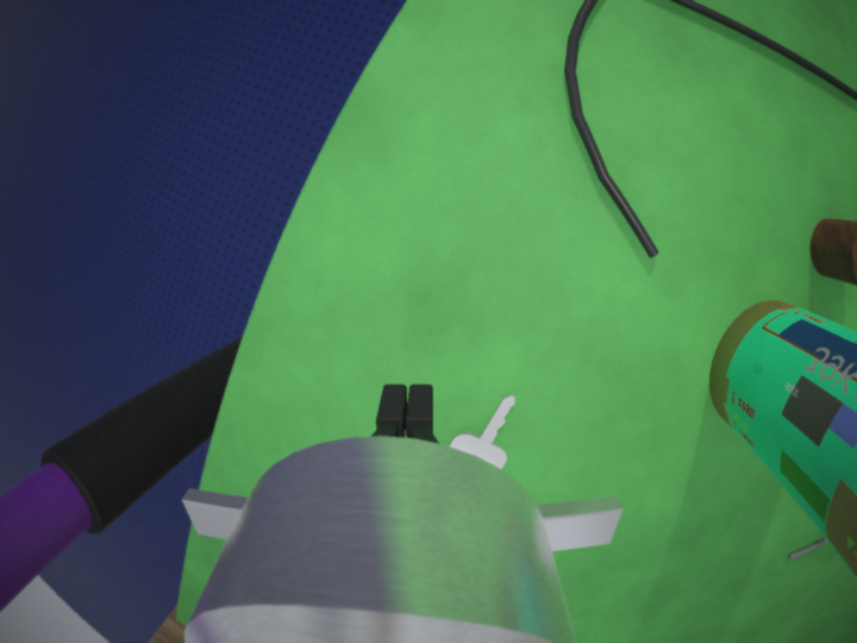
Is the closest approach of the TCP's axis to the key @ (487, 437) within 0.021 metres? no
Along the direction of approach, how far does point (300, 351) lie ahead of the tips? 0.028 metres
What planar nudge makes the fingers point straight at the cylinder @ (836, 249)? right 0.186 metres, up 0.074 metres
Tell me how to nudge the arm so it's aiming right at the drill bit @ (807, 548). right 0.273 metres, down 0.123 metres
